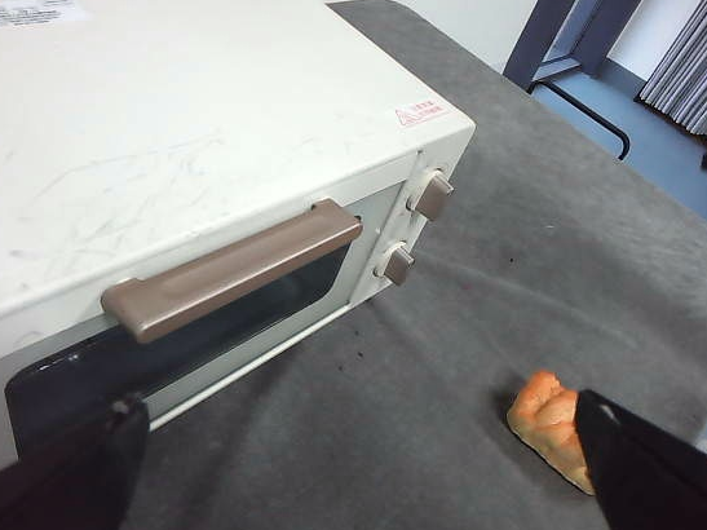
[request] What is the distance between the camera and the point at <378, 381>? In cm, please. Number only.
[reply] 49.4
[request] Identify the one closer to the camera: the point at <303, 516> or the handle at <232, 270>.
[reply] handle at <232, 270>
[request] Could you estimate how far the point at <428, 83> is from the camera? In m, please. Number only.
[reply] 0.913
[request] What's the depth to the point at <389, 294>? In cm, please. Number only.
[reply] 57.0
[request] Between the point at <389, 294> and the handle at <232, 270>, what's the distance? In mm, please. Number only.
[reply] 314
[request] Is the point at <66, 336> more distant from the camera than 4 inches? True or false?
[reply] true
